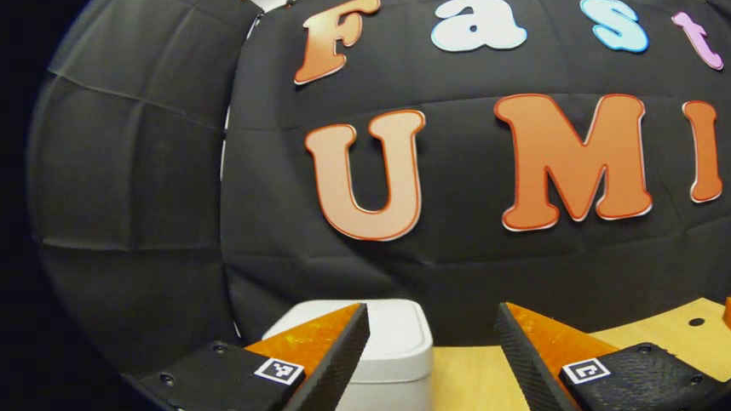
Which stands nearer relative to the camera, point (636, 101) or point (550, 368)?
point (550, 368)

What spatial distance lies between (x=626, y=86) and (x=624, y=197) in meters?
0.315

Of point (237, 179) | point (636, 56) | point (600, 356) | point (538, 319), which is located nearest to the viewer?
point (600, 356)

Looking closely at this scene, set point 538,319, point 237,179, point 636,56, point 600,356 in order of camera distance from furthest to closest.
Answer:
point 237,179 > point 636,56 > point 538,319 > point 600,356

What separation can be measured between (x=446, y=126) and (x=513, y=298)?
0.496 m

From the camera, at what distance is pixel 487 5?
0.496m

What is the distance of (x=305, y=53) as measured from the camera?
0.753 meters

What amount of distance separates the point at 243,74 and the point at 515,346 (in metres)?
1.074

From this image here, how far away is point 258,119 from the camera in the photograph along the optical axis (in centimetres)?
79.1

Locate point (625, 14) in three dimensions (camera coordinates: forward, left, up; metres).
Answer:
(0.292, -0.678, 0.603)

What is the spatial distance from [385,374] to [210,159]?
2.624 ft

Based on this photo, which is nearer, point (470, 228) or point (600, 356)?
point (600, 356)

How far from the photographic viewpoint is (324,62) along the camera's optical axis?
0.720 m

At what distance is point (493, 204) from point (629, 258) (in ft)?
1.314

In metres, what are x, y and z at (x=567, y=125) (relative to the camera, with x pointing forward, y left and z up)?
(0.429, -0.415, 0.187)

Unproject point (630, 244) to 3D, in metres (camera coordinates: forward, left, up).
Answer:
(0.409, -0.607, -0.132)

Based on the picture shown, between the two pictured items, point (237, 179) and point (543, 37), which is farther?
point (237, 179)

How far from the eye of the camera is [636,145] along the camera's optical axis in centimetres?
36.0

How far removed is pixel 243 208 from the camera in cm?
77.6

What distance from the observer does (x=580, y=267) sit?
1.553 feet

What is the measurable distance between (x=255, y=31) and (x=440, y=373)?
1.474 metres

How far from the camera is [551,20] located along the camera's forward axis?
41.7 cm

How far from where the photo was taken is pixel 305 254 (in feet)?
2.481
